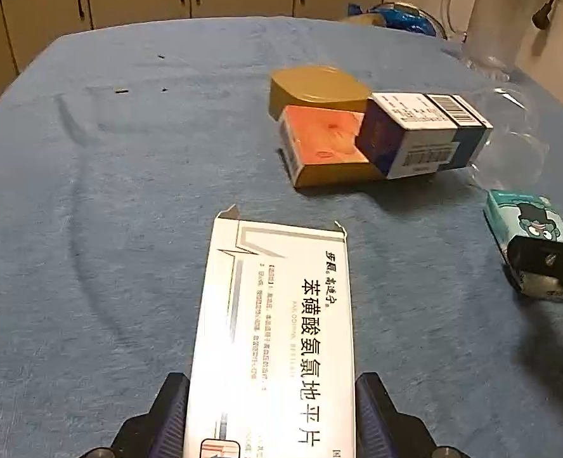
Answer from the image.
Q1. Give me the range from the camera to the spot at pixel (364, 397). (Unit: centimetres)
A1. Approx. 9.9cm

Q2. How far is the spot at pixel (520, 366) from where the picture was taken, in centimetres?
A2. Approx. 15.6cm

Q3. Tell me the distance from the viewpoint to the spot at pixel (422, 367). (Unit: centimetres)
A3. Approx. 15.3cm

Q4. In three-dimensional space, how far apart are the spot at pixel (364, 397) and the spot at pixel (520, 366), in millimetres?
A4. Approx. 111mm

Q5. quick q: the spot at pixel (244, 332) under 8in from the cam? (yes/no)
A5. Yes

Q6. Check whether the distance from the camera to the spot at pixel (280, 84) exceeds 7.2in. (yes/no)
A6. Yes

